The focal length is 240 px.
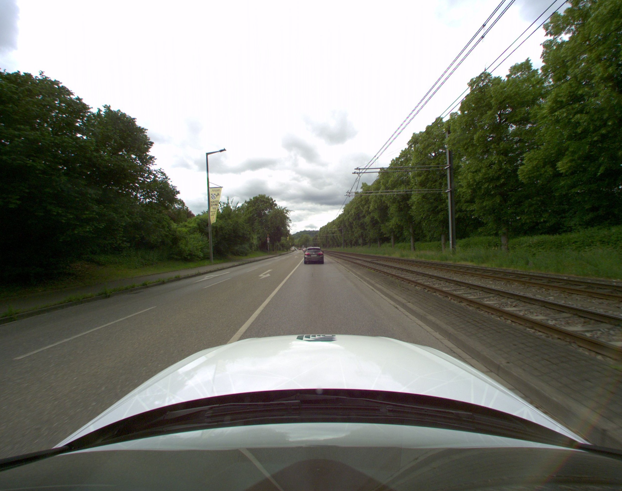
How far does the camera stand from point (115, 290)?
29.9 ft

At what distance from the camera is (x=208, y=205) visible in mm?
23660

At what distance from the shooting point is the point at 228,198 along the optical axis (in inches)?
1244

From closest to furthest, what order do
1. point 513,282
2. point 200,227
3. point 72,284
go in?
1. point 513,282
2. point 72,284
3. point 200,227

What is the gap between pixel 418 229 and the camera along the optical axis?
32167 millimetres

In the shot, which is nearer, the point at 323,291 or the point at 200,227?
the point at 323,291

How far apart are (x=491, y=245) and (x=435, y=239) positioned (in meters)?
11.2

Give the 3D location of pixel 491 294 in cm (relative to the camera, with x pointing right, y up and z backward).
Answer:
(523, -139, -685)

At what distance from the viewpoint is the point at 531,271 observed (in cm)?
1053

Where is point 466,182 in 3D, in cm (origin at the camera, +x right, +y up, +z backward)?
(1146, 461, -1744)

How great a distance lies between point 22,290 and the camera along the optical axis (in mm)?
8697

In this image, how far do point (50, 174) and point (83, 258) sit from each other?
688 centimetres

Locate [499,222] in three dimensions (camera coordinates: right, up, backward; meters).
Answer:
(13.45, 1.62, -16.90)

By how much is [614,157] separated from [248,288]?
15.8m

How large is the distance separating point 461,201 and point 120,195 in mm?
24536

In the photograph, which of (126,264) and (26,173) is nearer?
(26,173)

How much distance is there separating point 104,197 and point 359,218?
50407 millimetres

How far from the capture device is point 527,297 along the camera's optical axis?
19.6 feet

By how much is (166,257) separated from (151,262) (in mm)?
2412

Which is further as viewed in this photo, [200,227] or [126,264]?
[200,227]

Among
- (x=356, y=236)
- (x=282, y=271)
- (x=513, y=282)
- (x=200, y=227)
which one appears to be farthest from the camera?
(x=356, y=236)

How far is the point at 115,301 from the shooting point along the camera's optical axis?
26.0 feet

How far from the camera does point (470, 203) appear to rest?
2077cm
